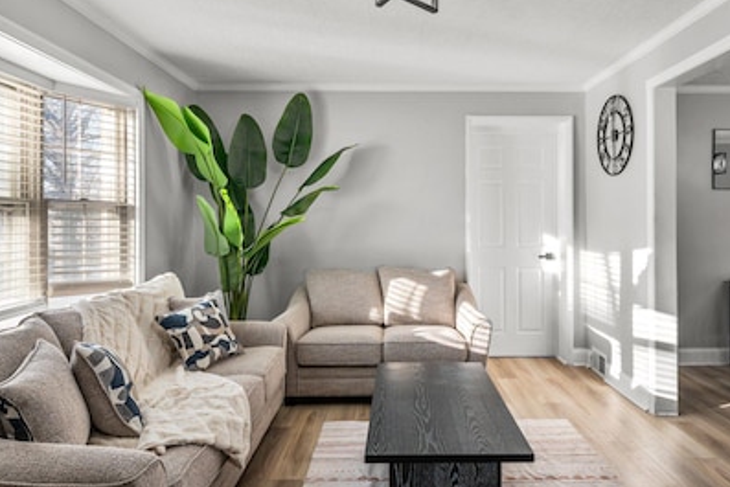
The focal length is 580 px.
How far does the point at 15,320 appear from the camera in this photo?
3041mm

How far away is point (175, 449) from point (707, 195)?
461cm

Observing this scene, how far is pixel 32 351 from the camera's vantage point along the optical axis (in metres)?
2.24

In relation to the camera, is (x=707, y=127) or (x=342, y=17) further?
(x=707, y=127)

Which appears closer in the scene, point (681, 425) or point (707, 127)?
point (681, 425)

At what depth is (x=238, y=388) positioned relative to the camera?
286cm

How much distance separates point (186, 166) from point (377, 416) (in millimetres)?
3178

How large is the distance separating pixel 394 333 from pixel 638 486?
1.87 metres

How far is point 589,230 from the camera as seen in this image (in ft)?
15.7

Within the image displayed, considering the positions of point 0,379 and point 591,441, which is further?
point 591,441

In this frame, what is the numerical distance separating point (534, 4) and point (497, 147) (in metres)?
2.11

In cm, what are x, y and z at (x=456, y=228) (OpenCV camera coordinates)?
(80, -13, 501)

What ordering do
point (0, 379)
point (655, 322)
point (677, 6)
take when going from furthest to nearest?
point (655, 322) > point (677, 6) > point (0, 379)

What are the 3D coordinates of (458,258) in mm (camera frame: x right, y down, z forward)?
(818, 123, 5018)

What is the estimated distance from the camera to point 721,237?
4.80 meters

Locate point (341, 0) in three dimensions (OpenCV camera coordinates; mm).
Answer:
(-123, -1287, 3052)

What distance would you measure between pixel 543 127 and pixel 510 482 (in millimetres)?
3255

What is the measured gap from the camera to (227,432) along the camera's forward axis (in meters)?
2.42

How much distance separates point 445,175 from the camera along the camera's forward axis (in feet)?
16.4

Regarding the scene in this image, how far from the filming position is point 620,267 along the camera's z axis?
4158 mm

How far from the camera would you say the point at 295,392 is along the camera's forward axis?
4071 mm

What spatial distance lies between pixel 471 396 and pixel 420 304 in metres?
1.84

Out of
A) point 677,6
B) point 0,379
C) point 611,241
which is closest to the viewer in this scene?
point 0,379
